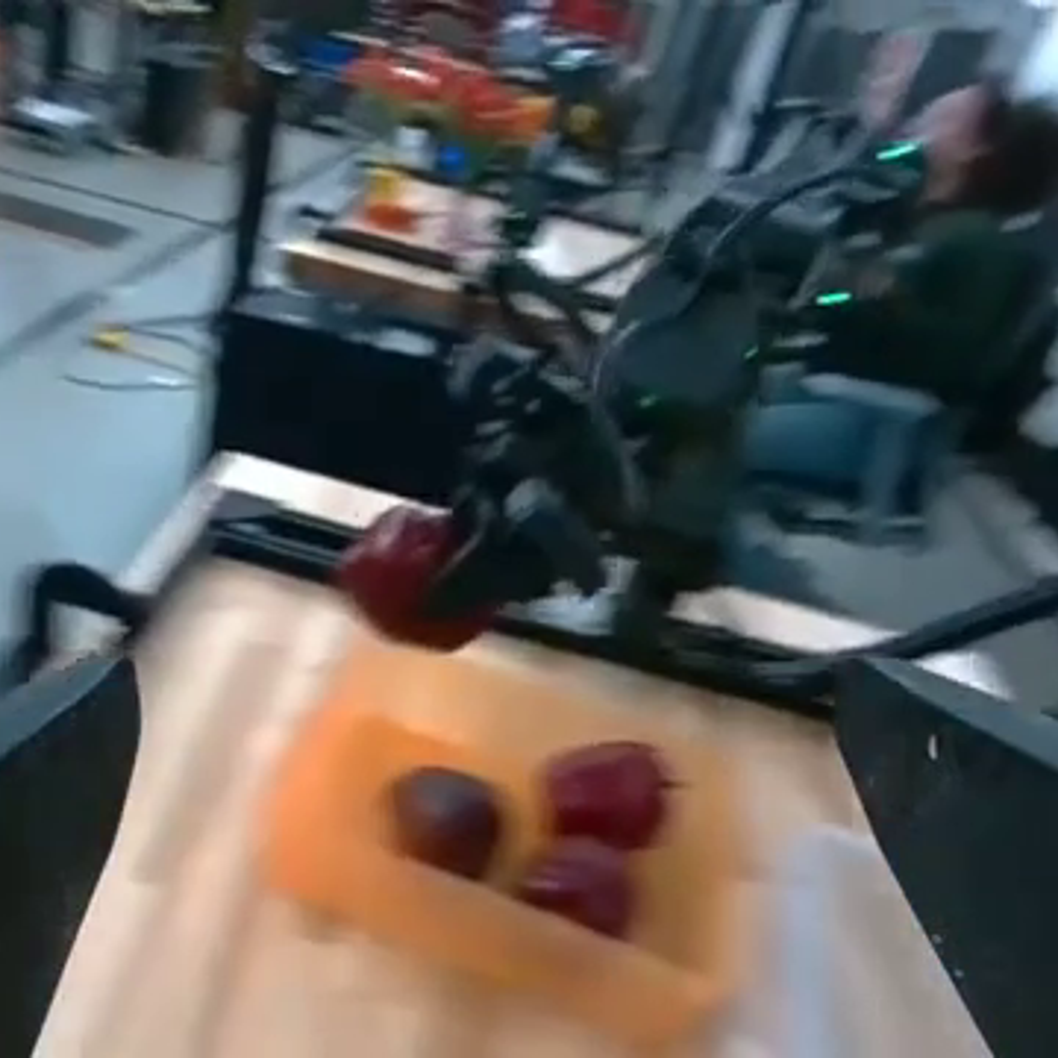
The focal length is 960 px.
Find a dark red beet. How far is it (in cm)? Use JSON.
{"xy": [577, 883], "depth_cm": 49.2}
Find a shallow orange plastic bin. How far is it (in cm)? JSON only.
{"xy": [421, 709], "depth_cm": 67.4}
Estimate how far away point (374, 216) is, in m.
1.981
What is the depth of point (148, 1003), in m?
0.451
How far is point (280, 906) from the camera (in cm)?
51.3
